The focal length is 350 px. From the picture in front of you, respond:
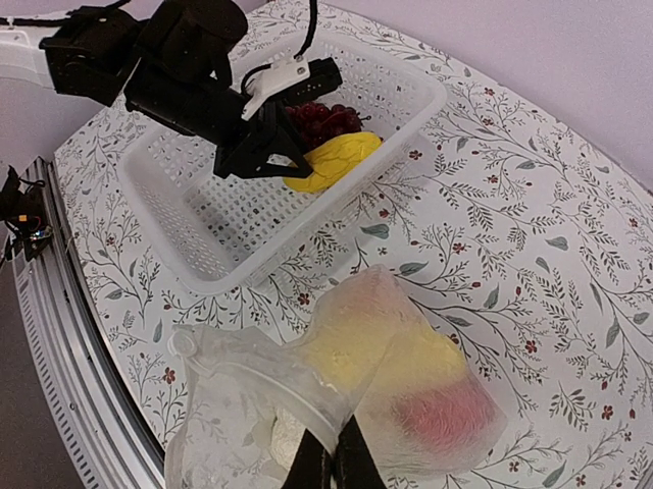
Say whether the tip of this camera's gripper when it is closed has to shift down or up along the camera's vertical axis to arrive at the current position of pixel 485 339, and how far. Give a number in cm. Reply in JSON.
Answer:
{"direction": "down", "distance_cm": 4.9}

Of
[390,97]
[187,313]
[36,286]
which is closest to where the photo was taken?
[187,313]

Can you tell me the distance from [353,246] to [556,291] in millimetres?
243

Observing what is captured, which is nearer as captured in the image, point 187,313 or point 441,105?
point 441,105

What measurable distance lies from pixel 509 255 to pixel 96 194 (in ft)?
2.09

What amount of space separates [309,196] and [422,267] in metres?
0.16

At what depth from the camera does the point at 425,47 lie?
55.2 cm

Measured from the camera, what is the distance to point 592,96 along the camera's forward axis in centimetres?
37.5

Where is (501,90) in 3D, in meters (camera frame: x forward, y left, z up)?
(0.480, -0.282, 0.248)

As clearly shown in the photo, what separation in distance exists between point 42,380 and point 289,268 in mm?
420

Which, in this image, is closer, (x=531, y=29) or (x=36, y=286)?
(x=531, y=29)

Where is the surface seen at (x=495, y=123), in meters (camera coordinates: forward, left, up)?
(0.448, -0.245, 0.173)

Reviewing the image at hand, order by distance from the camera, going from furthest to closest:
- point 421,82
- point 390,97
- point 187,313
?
point 390,97 → point 187,313 → point 421,82

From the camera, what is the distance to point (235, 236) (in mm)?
419

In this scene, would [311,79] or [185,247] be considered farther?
[185,247]

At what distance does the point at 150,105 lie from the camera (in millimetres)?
260

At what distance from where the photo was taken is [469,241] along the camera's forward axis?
376 mm

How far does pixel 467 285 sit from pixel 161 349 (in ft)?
1.18

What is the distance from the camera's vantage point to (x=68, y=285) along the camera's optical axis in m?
0.43

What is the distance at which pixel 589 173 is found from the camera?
0.39 meters

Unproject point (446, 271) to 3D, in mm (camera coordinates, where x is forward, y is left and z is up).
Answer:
(365, -129, -32)

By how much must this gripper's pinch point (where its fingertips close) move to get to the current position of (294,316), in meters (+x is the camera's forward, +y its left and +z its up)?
(0.275, 0.038, -0.028)

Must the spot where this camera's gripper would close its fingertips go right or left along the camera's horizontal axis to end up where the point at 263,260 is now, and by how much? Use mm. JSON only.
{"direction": "left", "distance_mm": 55}

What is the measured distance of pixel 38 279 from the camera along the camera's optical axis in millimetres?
450

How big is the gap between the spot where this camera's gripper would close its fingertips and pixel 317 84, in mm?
269

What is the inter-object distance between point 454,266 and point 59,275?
0.58 m

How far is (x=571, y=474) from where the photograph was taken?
0.791ft
